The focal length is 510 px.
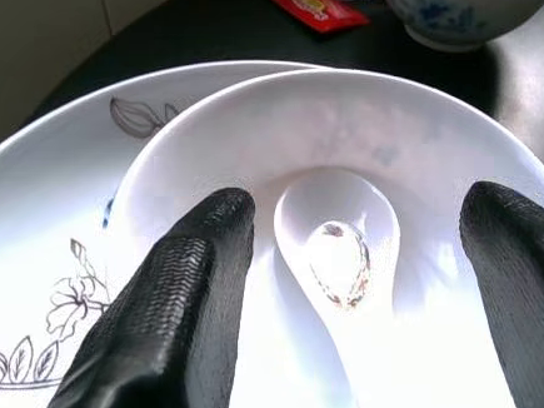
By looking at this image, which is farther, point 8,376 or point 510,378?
point 8,376

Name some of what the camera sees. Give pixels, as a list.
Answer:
- small plate (464, 177)

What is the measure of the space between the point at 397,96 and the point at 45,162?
5.21 inches

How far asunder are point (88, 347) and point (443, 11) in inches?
10.16

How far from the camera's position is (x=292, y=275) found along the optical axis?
17.4 cm

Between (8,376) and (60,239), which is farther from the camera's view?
(60,239)

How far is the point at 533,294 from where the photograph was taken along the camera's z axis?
0.229 ft

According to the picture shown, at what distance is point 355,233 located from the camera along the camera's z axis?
0.183 m

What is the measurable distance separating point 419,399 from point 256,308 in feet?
0.181

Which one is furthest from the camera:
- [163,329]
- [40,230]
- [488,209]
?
[40,230]

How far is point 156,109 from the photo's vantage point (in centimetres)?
21.7

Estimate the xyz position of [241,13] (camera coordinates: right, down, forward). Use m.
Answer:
(-0.019, -0.123, 0.321)

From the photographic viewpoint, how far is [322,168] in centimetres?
18.8

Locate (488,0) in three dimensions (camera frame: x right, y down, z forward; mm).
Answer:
(111, -104, 246)

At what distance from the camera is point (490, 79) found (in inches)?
11.00

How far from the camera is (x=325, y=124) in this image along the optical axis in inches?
7.32

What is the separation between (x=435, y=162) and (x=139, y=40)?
0.202 meters

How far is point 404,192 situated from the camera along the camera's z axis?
18.2cm
